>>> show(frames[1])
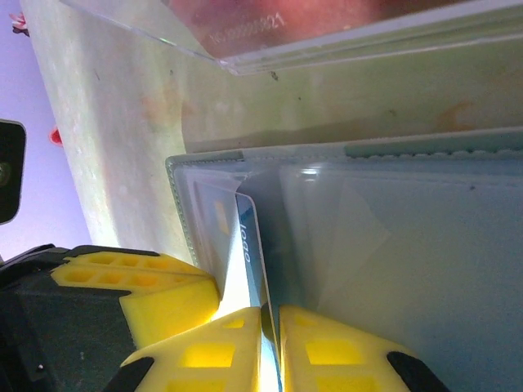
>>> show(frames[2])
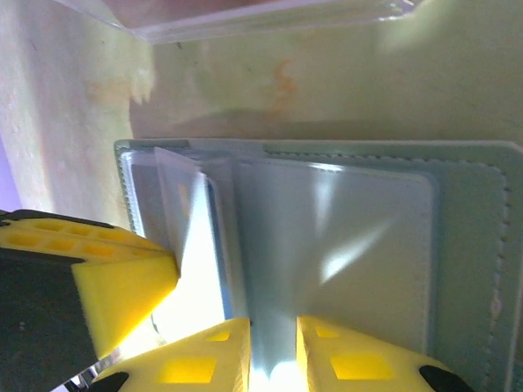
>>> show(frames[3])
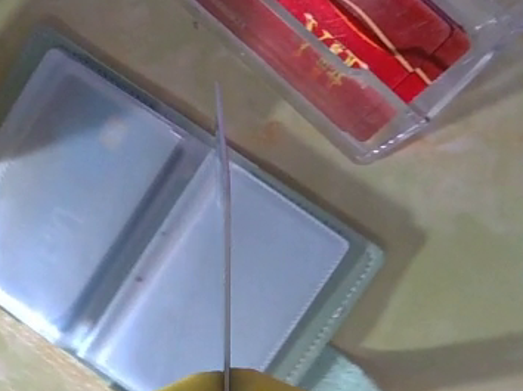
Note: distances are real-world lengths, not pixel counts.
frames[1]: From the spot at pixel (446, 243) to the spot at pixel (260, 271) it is 5.0 centimetres.
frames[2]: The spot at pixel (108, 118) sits 18.0 centimetres from the camera.
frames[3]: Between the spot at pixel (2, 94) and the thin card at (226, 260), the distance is 11.1 centimetres.
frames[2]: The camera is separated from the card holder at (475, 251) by 6.3 centimetres.
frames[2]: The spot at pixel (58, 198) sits 31.7 centimetres from the camera.
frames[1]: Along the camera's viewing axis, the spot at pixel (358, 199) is 7.2 centimetres out.
